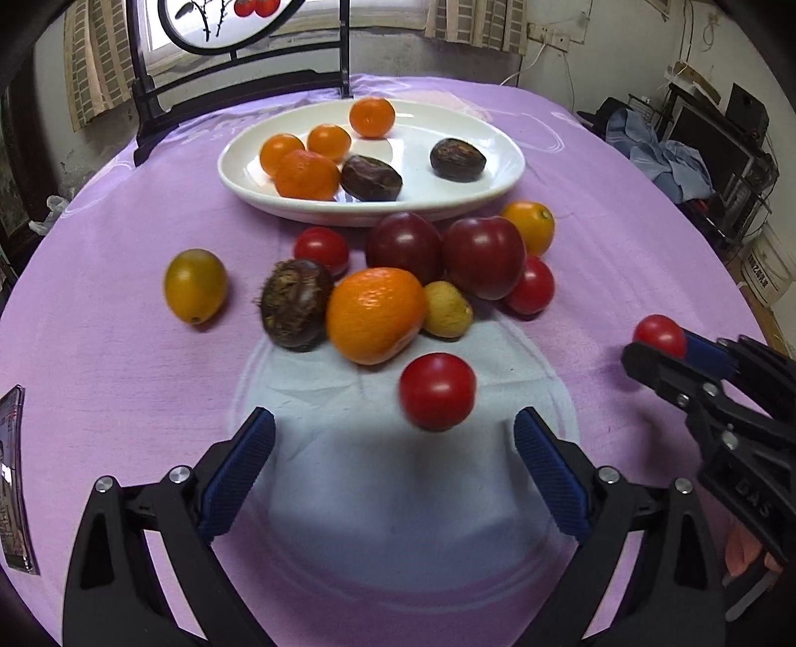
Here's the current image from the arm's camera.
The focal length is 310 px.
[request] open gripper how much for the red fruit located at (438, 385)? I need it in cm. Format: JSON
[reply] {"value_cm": 2.9}
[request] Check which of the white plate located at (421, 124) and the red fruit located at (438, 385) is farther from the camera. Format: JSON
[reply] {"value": "white plate"}
